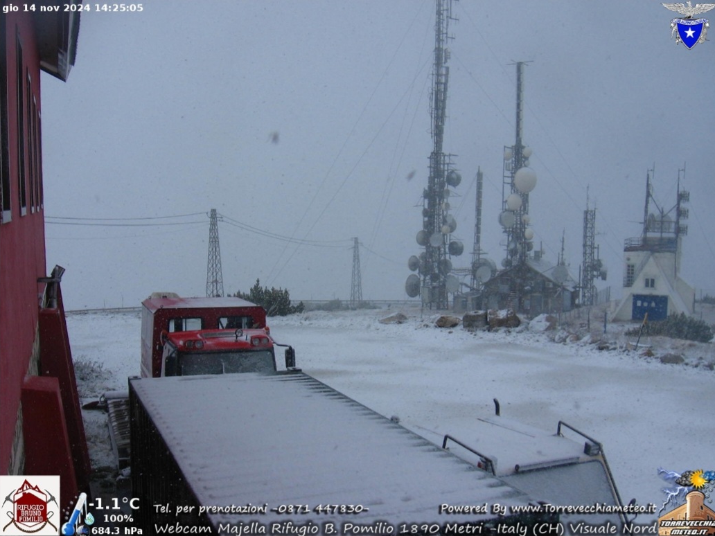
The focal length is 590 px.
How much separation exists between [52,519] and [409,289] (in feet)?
95.2

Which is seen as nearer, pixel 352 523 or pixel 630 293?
pixel 352 523

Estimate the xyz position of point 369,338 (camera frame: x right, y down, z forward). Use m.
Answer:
(0.46, 2.69, 22.64)

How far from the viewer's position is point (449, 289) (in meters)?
30.1

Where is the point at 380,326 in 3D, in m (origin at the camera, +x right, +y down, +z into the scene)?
(0.95, 2.47, 24.98)

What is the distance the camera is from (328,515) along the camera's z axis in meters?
3.01

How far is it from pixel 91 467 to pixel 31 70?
203 inches

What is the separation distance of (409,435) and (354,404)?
1.12 m

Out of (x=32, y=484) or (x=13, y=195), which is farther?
(x=13, y=195)

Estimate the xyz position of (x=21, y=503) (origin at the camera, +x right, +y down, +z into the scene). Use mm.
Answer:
(-2072, 1453, 3647)

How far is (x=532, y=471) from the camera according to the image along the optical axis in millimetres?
4768

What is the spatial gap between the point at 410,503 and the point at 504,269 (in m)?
30.2

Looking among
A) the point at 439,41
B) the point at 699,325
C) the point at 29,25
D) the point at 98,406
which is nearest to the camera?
the point at 29,25

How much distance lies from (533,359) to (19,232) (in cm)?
1585

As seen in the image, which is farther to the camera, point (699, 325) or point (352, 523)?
point (699, 325)

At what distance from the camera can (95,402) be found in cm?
1170

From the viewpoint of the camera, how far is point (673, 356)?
16974 millimetres

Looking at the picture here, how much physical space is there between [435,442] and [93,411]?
855cm

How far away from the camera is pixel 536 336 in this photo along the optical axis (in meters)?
21.9

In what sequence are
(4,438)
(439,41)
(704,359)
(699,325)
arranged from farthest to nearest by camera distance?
(439,41), (699,325), (704,359), (4,438)

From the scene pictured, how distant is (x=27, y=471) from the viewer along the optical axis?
16.1ft

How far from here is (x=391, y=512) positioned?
3041 millimetres

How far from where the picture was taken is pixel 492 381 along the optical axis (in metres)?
15.1
